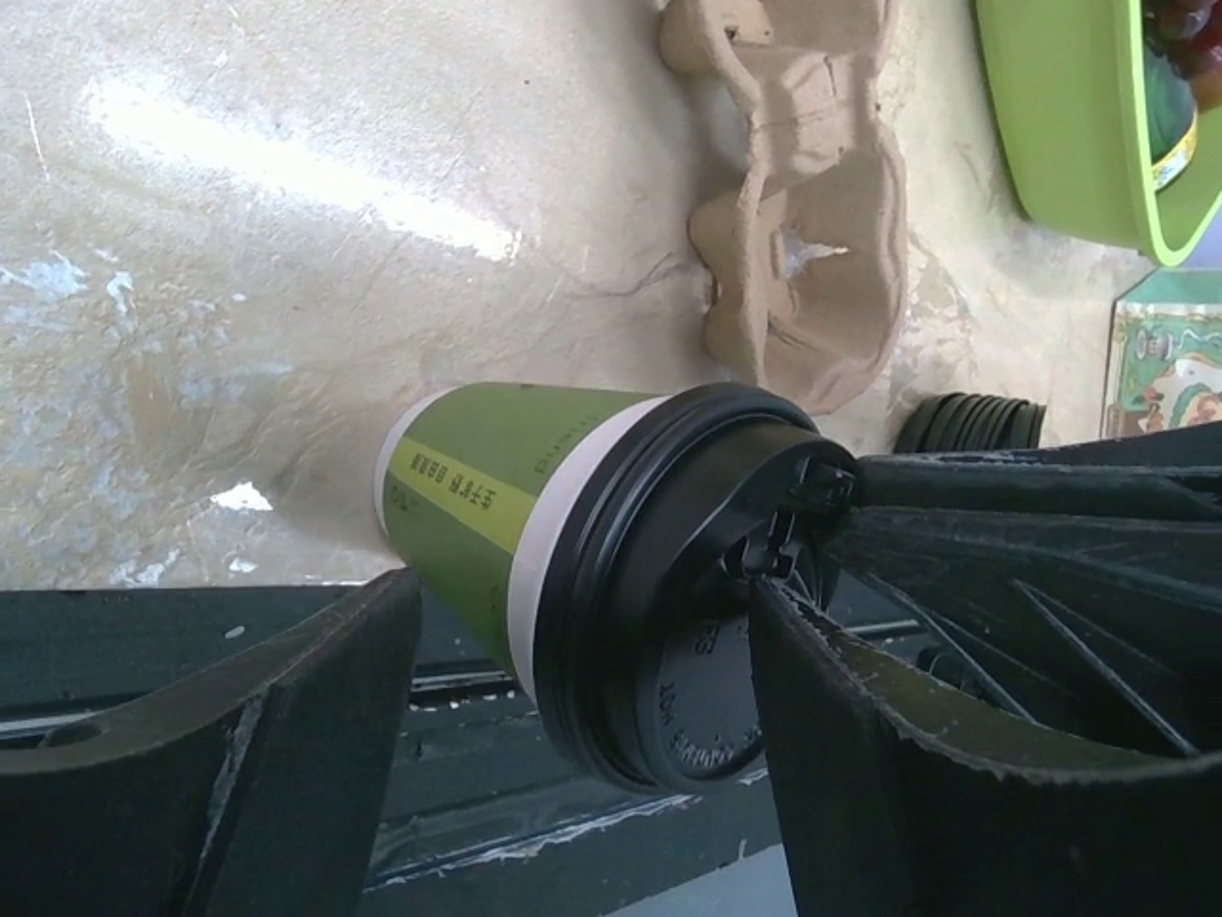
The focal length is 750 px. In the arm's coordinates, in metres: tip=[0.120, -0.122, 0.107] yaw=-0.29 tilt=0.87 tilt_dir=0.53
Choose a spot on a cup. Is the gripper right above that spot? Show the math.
Cup: pixel (487, 511)
Going straight down, the gripper lands at: (582, 587)
Gap right in the picture ≈ -0.009 m
Gap up in the picture ≈ 0.013 m
Picture right, in the arm's axes = (cos(yaw), sin(yaw)) = (cos(-0.29), sin(-0.29)) = (0.958, -0.286)
Picture up, in the arm's axes = (-sin(yaw), cos(yaw)) = (0.286, 0.958)
Move = gap right * picture right + gap up * picture up = -0.009 * (0.958, -0.286) + 0.013 * (0.286, 0.958) = (-0.005, 0.015) m
Goal = tip + move = (0.120, -0.122) + (-0.005, 0.015) = (0.115, -0.107) m
Distance to move = sqrt((-0.005)^2 + 0.015^2) = 0.016 m
Lined up (within 0.02 m)? 0.016 < 0.02, so yes
